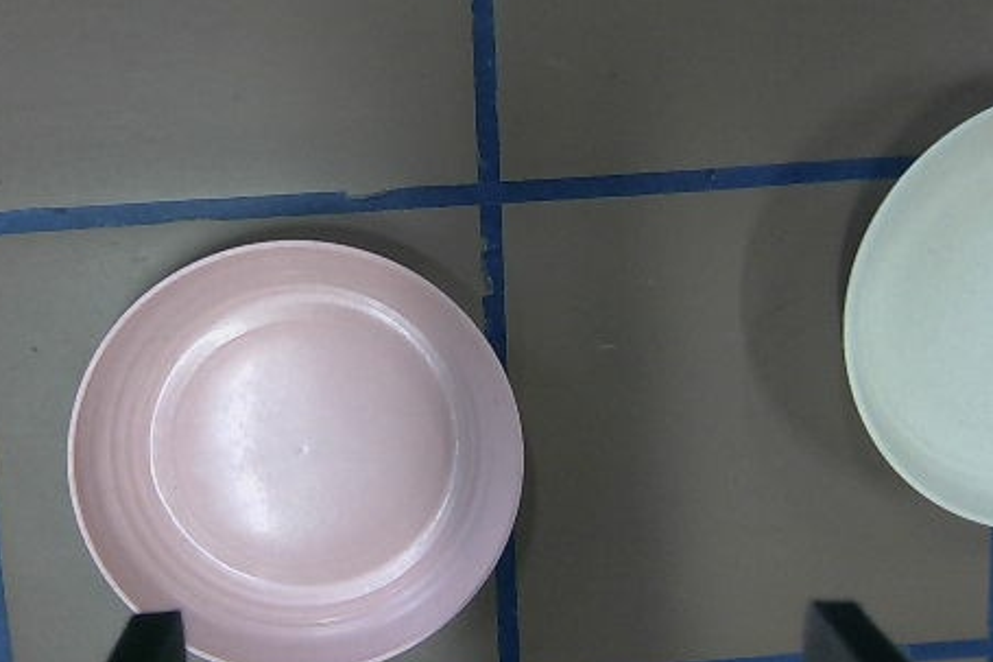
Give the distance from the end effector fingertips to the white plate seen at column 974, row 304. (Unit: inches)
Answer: 15.7 in
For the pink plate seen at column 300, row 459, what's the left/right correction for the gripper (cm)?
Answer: left 6.6 cm
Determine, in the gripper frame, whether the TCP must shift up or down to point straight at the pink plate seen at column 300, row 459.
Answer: down
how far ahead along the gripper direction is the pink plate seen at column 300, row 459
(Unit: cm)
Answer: 30.7 cm
